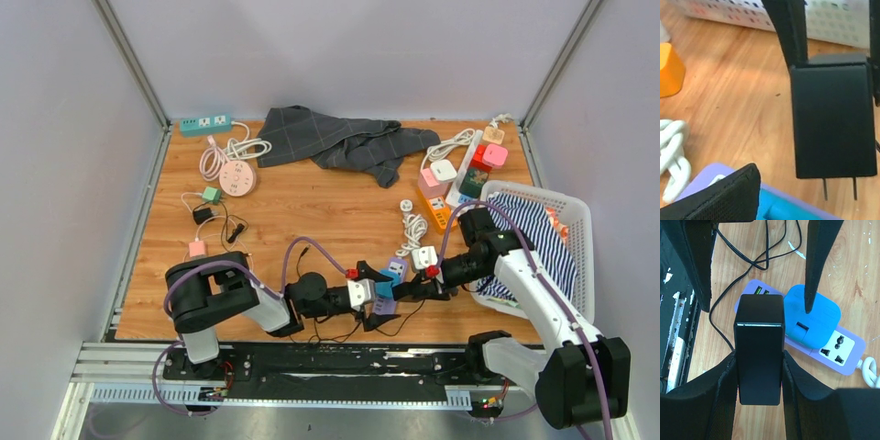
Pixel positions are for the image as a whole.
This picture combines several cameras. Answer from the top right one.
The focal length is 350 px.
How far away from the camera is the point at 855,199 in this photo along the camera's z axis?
24.0 centimetres

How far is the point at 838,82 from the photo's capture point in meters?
0.12

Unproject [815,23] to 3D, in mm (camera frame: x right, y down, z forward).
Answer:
(46, -84, 343)

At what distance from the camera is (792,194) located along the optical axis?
0.26 meters

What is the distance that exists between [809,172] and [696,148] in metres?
0.21

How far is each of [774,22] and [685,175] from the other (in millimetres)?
169

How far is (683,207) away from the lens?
102mm

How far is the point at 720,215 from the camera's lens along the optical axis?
11.0cm

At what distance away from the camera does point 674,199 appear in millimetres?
269

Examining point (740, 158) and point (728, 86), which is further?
point (728, 86)

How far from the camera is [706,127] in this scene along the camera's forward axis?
337 millimetres

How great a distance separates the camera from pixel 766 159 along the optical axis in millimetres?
292

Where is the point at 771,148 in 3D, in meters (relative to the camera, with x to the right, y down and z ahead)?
(0.003, 0.033, 0.298)

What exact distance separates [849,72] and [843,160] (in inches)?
1.29

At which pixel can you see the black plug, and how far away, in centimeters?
(834, 117), 12.6 centimeters

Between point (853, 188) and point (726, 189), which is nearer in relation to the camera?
point (726, 189)

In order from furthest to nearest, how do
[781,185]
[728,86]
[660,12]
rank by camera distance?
[660,12] → [728,86] → [781,185]

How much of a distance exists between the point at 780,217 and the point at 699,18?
0.33 m
